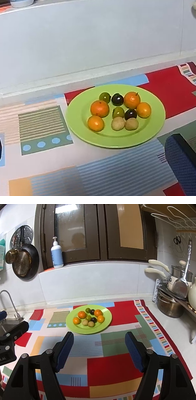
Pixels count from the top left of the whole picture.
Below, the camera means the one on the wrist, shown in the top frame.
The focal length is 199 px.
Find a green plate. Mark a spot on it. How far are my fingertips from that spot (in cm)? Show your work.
Where the fingertips would meet: at (83, 130), depth ~ 13.1 cm
Green plate: at (153, 129), depth ~ 36.3 cm
Ahead = object depth - fingertip depth = 36.3 - 13.1 = 23.2 cm
Right of the fingertips ~ 13.8 cm
Down from the fingertips ~ 6.5 cm
Straight-line distance = sqrt(ahead**2 + right**2 + down**2) = sqrt(23.2**2 + 13.8**2 + 6.5**2) = 27.8 cm
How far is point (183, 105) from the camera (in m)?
0.44
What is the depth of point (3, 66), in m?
0.45
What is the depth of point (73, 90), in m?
0.52
